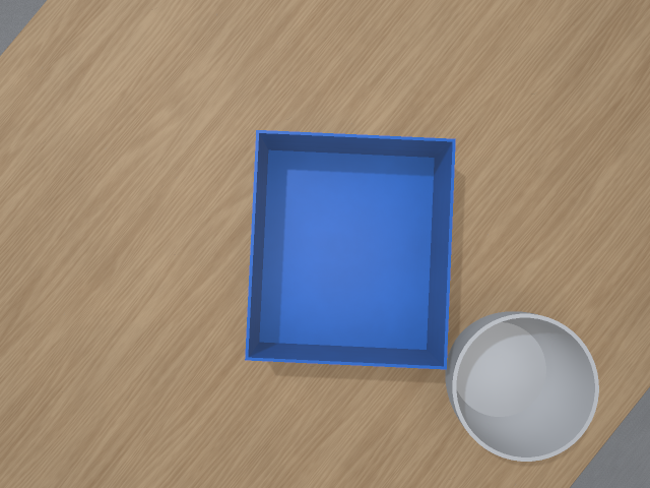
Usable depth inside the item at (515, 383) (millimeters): 47 mm
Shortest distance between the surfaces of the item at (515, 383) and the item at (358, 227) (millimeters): 8 mm
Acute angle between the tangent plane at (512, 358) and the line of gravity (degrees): 90°
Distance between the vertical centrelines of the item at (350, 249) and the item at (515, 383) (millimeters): 171 mm
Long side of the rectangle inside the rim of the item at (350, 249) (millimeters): 170 mm
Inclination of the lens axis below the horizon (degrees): 89°
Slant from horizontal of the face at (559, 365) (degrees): 67°
